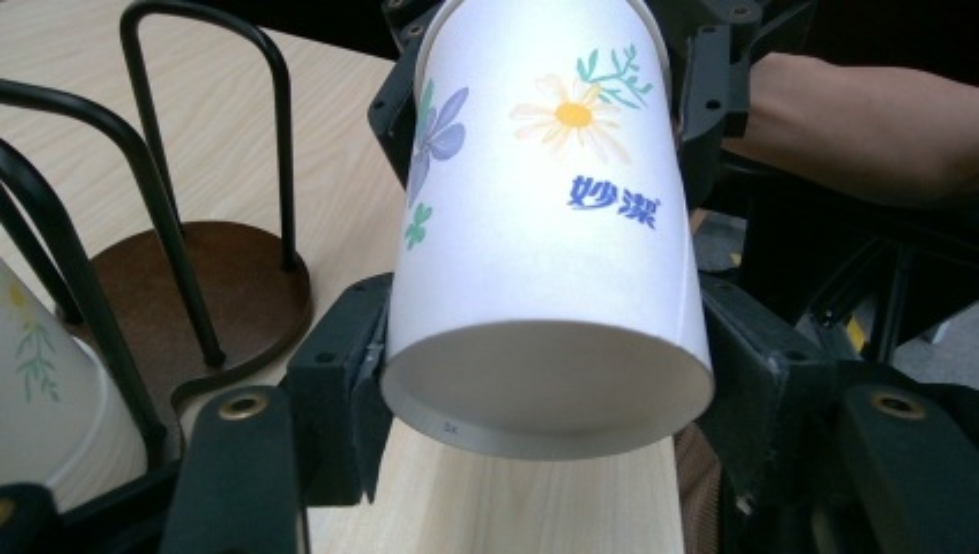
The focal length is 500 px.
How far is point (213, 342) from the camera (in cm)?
20.7
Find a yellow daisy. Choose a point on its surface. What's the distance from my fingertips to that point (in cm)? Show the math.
Where the fingertips would meet: pixel (532, 310), depth ≈ 11.4 cm
Yellow daisy: pixel (562, 121), depth ≈ 7.3 cm
Ahead = object depth − fingertip depth = 7.3 − 11.4 = -4.1 cm
Right of the fingertips ≈ 0.1 cm
Down from the fingertips ≈ -3.0 cm
Total distance = √(ahead² + right² + down²) = √((-4.1)² + 0.1² + (-3.0)²) = 5.1 cm
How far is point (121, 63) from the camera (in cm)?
40.7
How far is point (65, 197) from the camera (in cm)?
28.6
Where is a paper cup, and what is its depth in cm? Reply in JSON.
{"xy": [548, 363], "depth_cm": 6.5}
